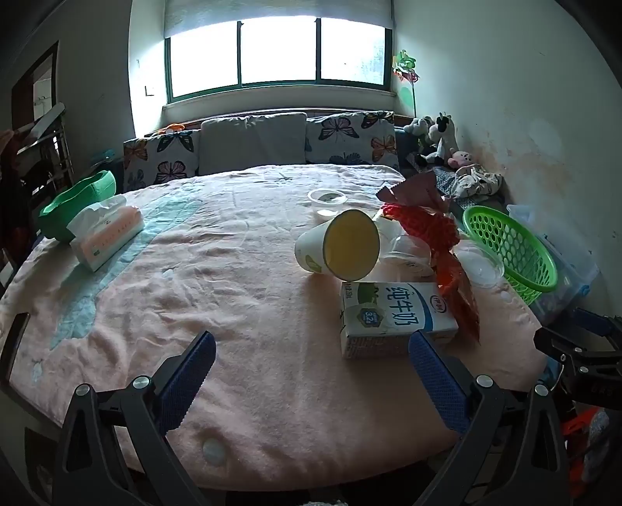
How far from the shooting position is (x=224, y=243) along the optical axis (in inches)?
13.97

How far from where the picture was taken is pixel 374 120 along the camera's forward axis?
1162mm

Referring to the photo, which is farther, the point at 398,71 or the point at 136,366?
the point at 398,71

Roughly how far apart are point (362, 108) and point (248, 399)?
2.228 m

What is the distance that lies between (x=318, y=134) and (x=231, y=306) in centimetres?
117.4

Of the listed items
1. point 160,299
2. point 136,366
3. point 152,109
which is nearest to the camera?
point 136,366

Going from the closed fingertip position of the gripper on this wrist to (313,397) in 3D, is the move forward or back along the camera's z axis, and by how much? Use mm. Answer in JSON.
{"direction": "forward", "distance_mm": 51}

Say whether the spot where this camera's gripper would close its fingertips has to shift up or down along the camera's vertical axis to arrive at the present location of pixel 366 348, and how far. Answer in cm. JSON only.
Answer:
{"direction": "down", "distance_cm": 3.8}

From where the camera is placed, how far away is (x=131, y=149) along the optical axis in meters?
0.969

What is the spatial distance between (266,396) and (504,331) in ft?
0.941

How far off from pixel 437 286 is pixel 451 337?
56mm

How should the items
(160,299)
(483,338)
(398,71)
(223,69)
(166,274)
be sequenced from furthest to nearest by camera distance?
(223,69) > (398,71) > (166,274) > (160,299) > (483,338)

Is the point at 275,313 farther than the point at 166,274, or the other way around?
the point at 166,274

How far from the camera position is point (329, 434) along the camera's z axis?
6.10 inches

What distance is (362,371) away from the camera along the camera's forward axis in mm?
201

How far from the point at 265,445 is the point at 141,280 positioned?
0.937 ft

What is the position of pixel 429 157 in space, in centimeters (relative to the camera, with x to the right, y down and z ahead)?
(72.1, -64.9, 121.2)

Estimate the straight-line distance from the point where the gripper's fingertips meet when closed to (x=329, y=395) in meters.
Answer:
0.095

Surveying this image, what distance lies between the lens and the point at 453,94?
1.030 meters

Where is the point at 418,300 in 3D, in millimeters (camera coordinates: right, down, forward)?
(104, 34, 211)

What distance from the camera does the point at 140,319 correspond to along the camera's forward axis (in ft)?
0.766

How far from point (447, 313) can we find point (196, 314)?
0.266m

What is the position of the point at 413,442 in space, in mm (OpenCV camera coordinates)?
(85, 146, 143)

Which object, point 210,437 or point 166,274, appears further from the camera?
point 166,274

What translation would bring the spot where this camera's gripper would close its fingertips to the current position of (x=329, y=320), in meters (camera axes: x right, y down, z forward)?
(0.021, 0.023, 0.116)

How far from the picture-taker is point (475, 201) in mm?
910

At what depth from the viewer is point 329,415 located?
169 mm
